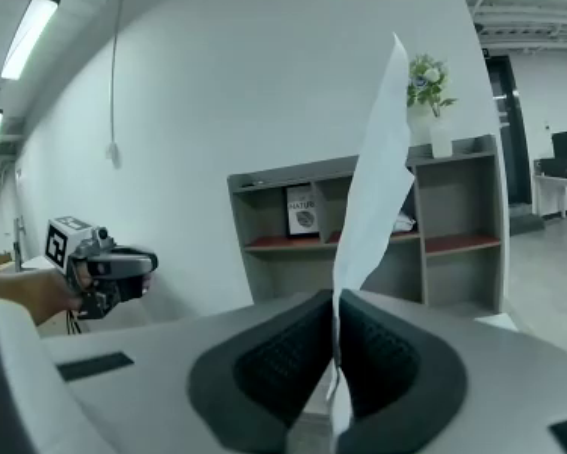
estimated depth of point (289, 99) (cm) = 76.8
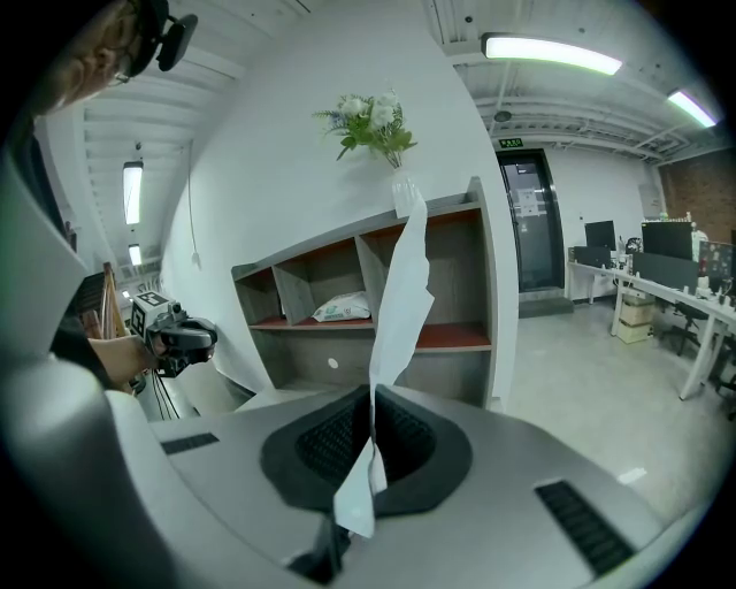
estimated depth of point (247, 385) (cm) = 128.4
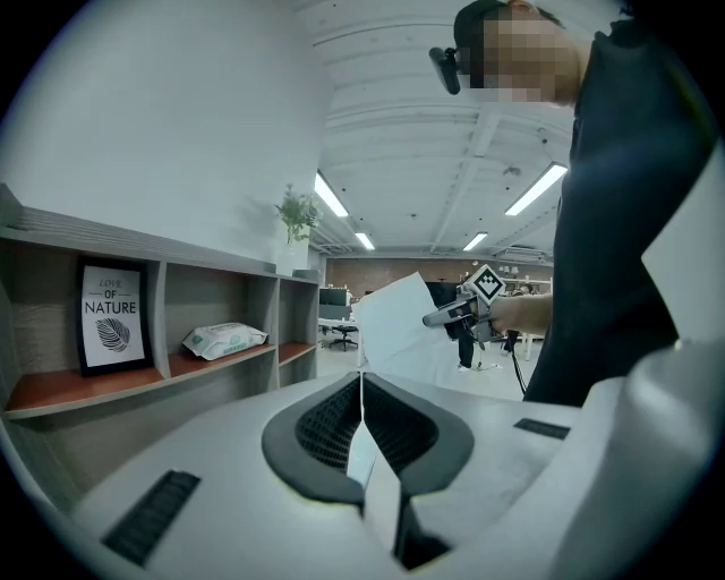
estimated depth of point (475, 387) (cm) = 193.2
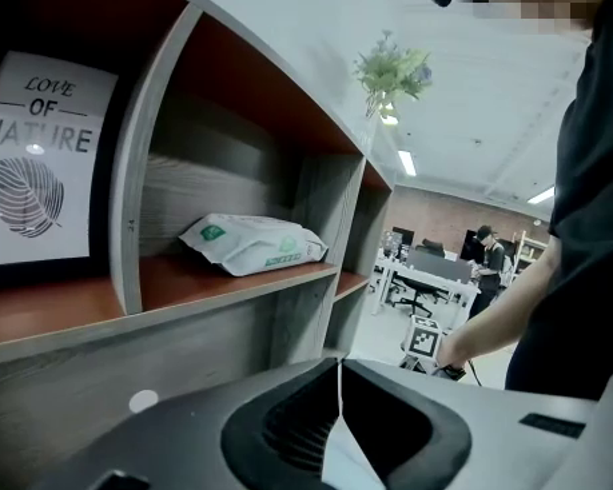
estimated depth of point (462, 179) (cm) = 327.6
